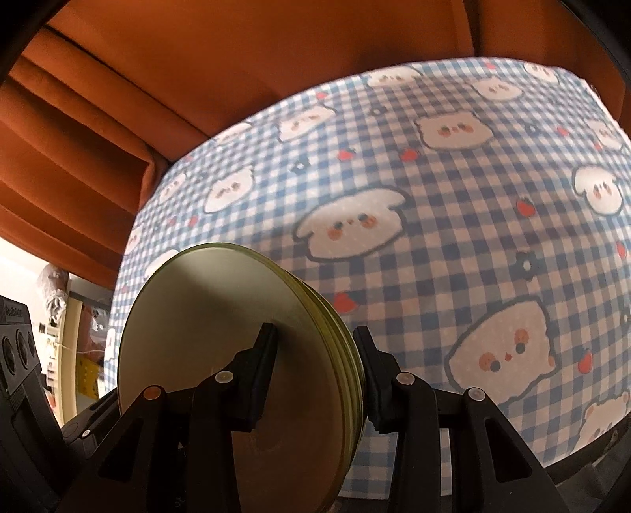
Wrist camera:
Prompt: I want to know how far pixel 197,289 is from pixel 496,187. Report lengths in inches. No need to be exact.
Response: 11

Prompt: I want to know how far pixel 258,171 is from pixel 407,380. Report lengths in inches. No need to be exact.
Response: 14

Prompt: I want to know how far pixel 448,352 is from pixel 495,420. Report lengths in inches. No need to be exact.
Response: 5

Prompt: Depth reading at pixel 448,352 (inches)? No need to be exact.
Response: 6

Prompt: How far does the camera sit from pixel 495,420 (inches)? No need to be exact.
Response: 2

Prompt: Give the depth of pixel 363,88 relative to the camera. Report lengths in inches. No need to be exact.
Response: 13

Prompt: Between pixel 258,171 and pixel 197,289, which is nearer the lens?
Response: pixel 197,289

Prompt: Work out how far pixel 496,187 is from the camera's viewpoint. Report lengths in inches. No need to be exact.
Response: 7

